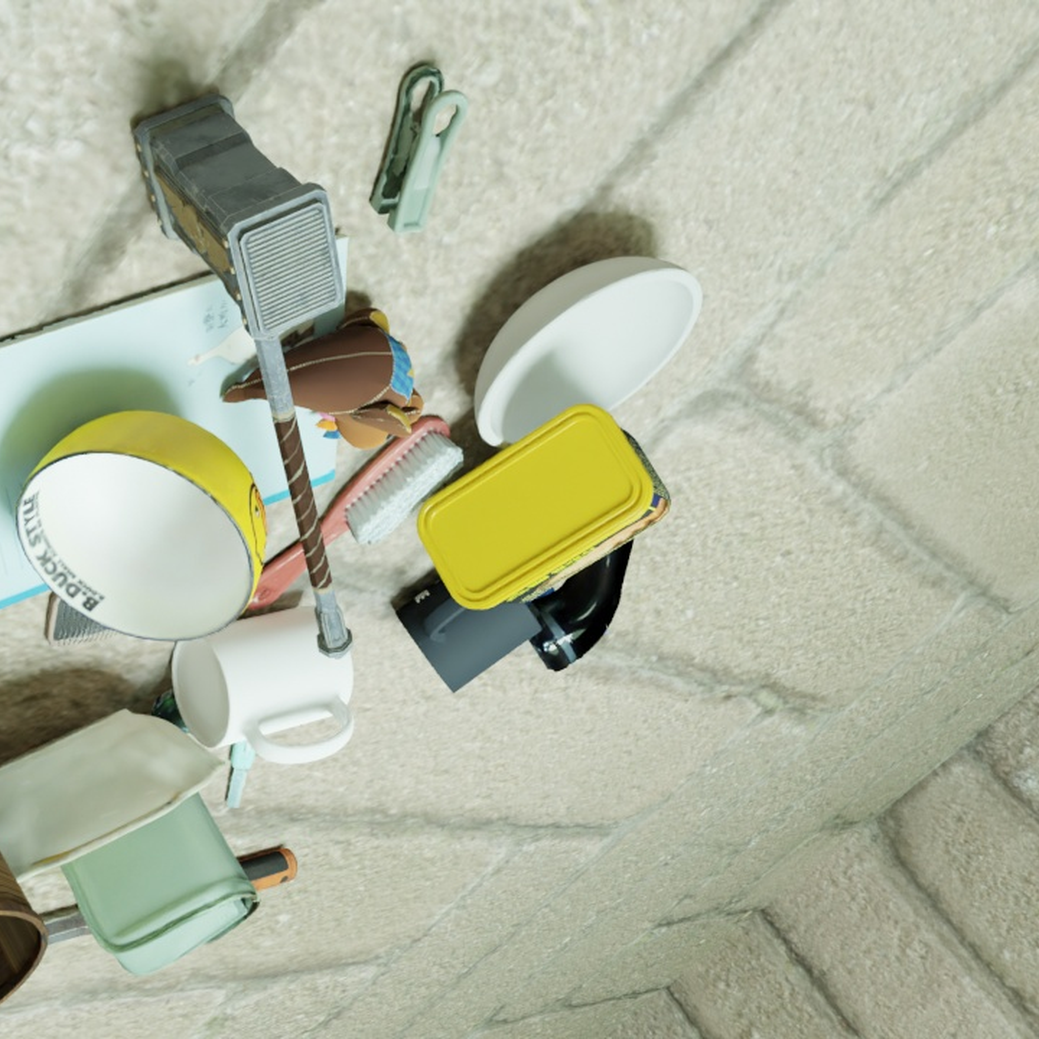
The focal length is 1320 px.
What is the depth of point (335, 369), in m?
0.656
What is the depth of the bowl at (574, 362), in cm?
77.1
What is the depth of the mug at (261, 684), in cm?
82.8
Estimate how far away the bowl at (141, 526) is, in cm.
63.8
